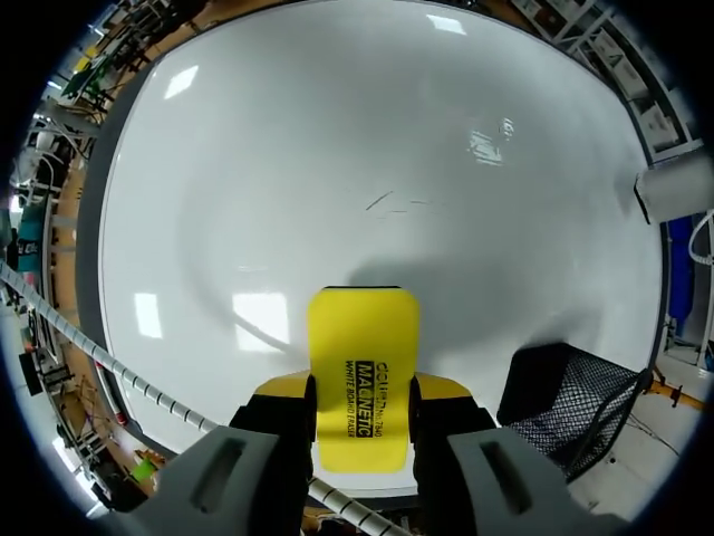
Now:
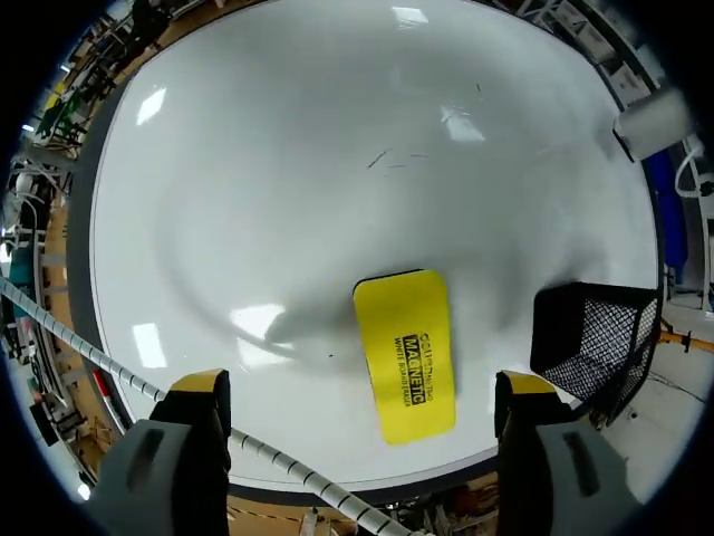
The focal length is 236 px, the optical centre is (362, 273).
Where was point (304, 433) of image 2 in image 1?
hidden
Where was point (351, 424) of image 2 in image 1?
hidden
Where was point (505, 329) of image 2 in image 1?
[476, 382]
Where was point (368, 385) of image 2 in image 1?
hidden
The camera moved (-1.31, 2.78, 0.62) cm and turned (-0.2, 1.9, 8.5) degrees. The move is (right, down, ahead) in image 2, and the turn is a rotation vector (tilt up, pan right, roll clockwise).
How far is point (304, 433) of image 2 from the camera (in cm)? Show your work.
In image 1: hidden, so can't triangulate
Depth ≈ 14.9 cm
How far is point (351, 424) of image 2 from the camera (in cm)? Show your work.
In image 1: hidden, so can't triangulate
Depth ≈ 15.0 cm
